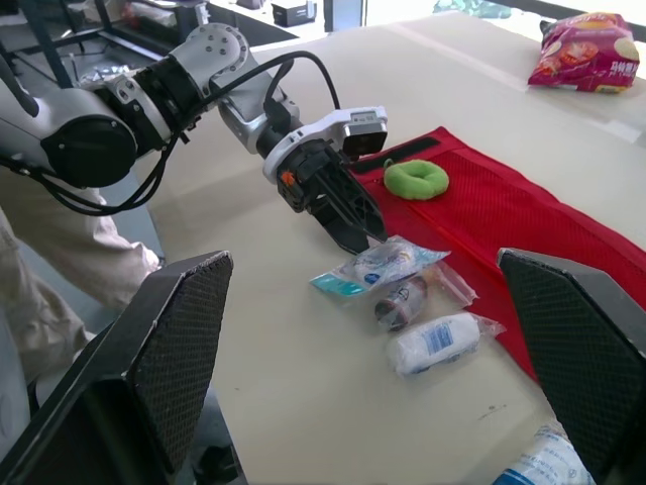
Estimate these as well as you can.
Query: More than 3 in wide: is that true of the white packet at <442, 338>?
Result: No
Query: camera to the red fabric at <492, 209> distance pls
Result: 15.3 in
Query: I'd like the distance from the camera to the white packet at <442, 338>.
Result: 11.1 in
